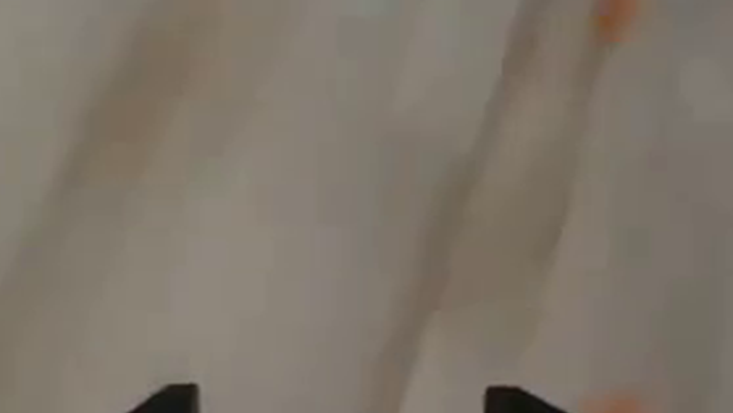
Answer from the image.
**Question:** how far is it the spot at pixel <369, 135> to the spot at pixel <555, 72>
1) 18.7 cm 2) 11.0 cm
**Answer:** 2

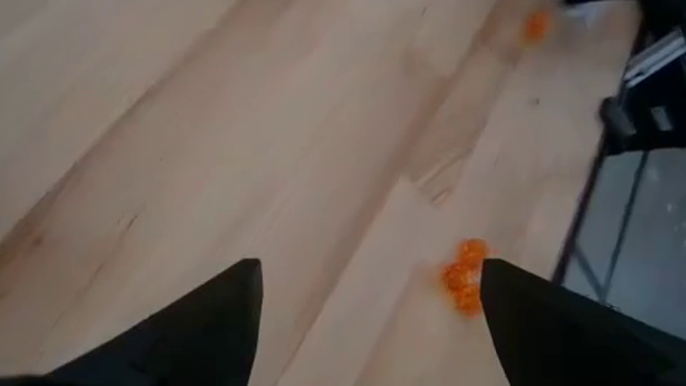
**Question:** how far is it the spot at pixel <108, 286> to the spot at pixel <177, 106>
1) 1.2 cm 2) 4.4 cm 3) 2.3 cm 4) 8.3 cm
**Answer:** 4

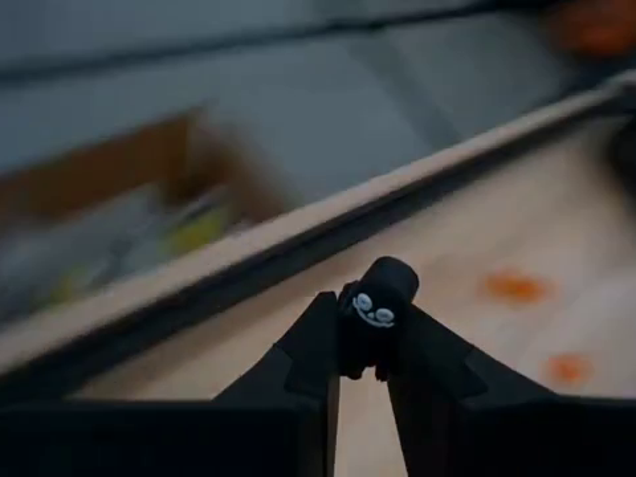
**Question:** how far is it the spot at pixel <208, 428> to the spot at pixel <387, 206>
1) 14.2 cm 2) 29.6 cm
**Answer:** 2

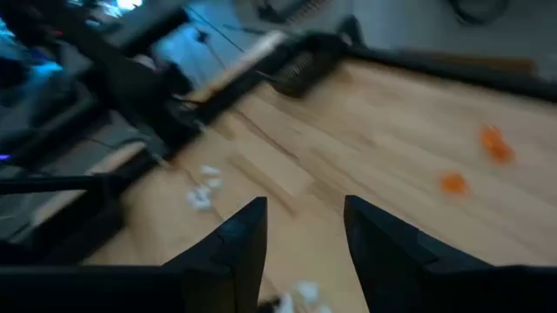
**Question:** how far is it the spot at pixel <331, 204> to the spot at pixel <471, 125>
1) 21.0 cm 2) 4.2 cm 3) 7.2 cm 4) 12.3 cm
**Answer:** 1

